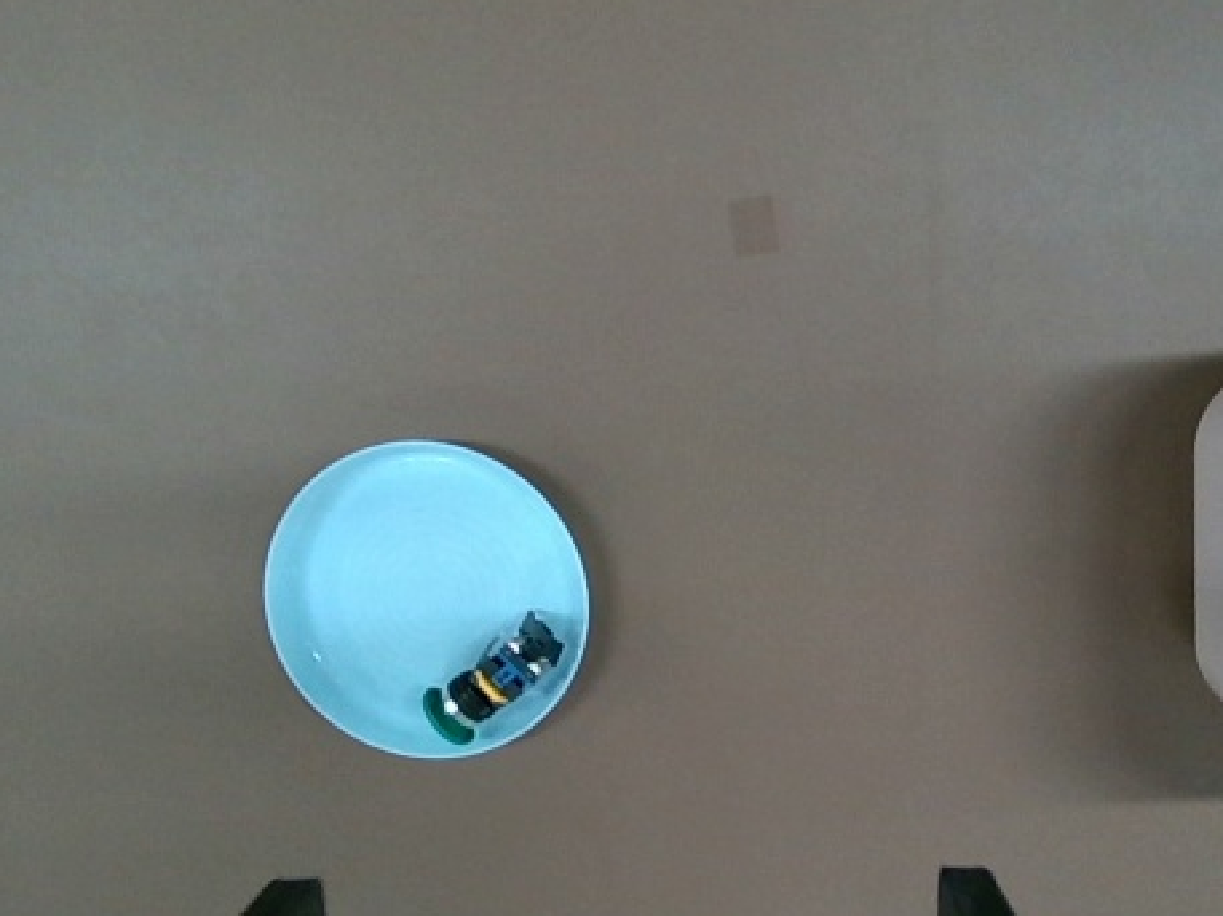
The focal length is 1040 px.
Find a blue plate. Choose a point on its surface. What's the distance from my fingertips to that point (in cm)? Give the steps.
Where the fingertips would meet: at (639, 894), depth ≈ 16.4 cm
Blue plate: at (413, 555), depth ≈ 59.3 cm
Ahead = object depth − fingertip depth = 59.3 − 16.4 = 42.9 cm
Right of the fingertips ≈ -15.6 cm
Down from the fingertips ≈ -3.1 cm
Straight-line distance = √(ahead² + right² + down²) = √(42.9² + (-15.6)² + (-3.1)²) = 45.8 cm
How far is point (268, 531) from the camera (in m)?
0.596
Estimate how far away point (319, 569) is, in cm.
59.6
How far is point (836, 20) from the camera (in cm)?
53.2
